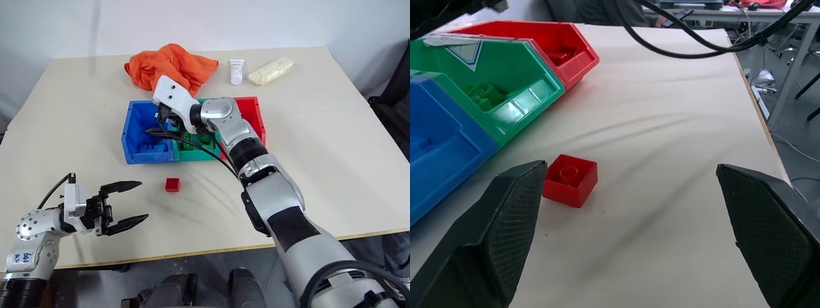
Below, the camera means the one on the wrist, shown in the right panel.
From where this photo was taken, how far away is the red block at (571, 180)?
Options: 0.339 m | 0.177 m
0.177 m
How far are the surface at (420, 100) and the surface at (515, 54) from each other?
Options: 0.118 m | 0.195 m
0.118 m
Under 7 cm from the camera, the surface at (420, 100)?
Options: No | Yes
No
